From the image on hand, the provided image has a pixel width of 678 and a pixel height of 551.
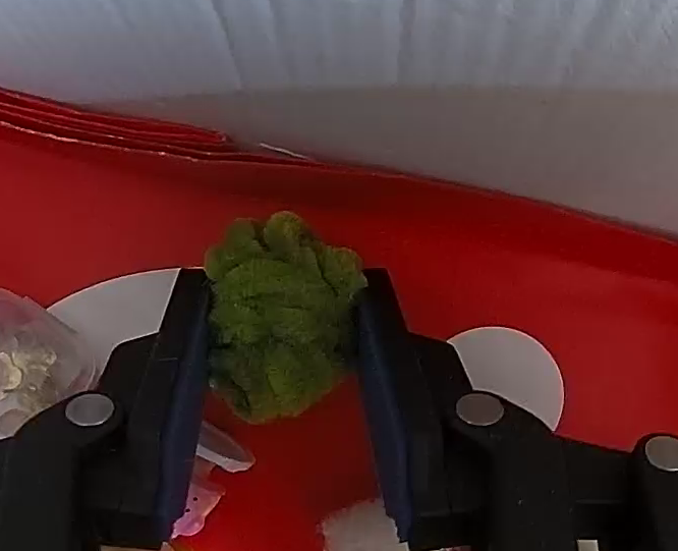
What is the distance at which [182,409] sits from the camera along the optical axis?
3.53 inches

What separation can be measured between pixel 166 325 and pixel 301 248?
0.093ft

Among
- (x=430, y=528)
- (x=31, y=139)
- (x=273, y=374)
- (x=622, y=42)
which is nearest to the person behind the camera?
(x=622, y=42)

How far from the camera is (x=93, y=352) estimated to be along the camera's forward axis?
0.450ft

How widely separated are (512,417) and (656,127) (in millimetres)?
43

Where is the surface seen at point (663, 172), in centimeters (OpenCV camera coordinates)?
(4.6, -1.2, 7.9)

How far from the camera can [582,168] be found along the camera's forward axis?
0.281 feet

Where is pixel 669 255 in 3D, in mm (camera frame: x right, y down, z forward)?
(63, -1, 108)

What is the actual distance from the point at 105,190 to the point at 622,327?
4.70 inches

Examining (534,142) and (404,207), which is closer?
(534,142)

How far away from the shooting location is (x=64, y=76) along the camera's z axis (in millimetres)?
101

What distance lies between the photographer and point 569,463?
82mm

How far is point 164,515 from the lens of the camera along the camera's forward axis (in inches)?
2.89

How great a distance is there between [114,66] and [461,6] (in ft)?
0.196

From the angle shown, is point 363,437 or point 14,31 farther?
point 363,437

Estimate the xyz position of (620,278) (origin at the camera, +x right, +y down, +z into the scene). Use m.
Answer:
(0.059, 0.003, 0.124)

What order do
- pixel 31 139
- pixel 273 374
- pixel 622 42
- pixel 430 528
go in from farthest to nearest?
pixel 31 139 > pixel 273 374 > pixel 430 528 > pixel 622 42

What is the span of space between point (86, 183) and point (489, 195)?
0.092m

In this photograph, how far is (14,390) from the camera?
0.127 m

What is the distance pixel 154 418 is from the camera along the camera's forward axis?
0.083 metres

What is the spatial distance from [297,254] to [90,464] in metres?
0.054

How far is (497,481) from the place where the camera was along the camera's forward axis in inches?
2.94
